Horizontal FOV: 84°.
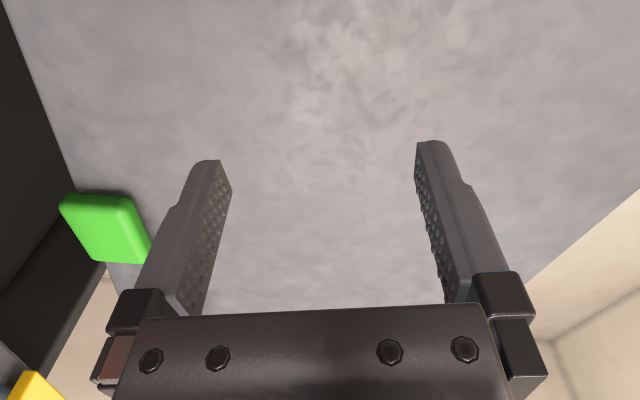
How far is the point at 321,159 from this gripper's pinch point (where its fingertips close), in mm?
338

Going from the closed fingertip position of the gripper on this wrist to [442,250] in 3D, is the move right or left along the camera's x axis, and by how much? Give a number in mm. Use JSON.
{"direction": "right", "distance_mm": 34}

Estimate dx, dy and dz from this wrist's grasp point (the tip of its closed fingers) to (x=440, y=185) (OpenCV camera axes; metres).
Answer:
(0.036, 0.007, -0.025)

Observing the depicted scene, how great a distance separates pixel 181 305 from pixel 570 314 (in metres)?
2.801

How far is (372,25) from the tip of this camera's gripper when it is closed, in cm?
27.1

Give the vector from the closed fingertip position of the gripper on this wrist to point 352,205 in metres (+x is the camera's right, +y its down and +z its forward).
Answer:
(0.049, 0.020, 0.395)

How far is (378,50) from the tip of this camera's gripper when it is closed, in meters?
0.277

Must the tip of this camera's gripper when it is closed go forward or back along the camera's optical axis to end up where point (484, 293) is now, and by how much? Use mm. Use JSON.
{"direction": "back", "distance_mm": 52}

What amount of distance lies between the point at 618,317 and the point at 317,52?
2606 mm

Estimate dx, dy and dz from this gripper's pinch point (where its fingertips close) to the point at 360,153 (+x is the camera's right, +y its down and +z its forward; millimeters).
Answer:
(53, -48, 325)

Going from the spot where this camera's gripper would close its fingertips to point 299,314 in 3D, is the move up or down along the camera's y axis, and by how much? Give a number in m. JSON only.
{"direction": "down", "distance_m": 0.034}

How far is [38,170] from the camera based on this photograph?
3.403 ft

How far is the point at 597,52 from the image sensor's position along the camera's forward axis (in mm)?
353

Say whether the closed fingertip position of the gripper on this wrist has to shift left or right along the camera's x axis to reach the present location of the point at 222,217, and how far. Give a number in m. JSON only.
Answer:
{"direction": "left", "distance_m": 0.034}

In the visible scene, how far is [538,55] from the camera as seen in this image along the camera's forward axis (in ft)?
1.174

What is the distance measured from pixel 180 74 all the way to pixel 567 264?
214.7cm

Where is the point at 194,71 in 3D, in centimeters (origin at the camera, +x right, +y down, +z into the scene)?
(-13.7, -14.0, 38.5)

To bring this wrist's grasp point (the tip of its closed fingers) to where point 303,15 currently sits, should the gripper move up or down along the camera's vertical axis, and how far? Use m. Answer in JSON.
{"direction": "up", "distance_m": 0.166}

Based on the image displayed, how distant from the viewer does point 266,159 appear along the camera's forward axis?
0.469m

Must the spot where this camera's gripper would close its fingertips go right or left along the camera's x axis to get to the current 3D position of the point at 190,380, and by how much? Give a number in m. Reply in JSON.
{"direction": "left", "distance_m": 0.023}
